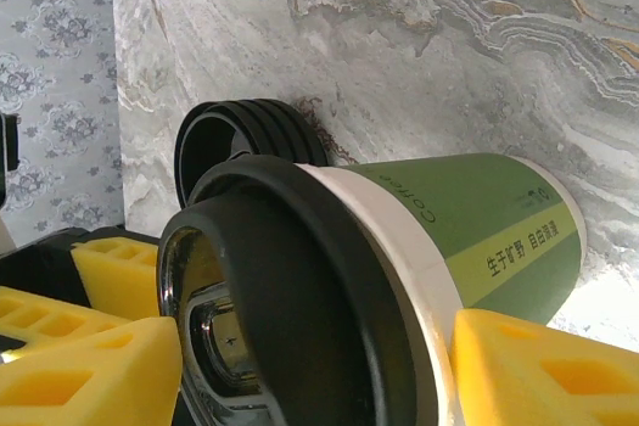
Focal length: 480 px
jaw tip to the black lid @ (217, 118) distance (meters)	0.186
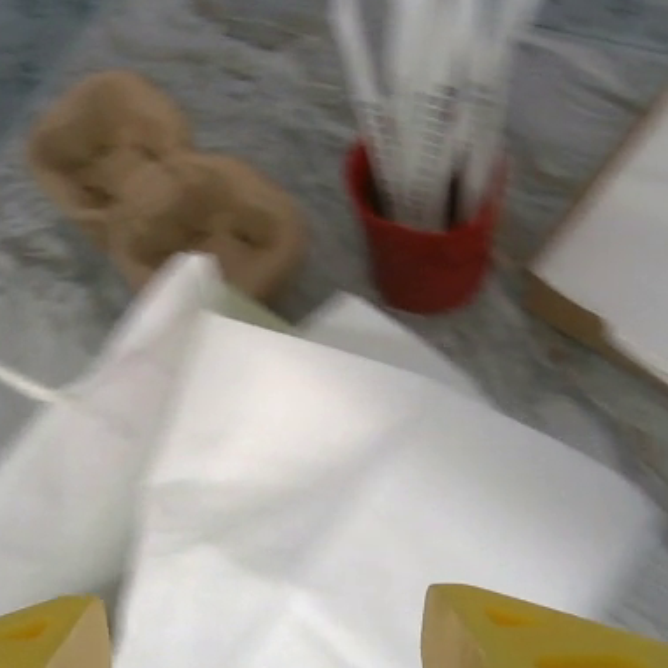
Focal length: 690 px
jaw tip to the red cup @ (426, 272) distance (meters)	0.383
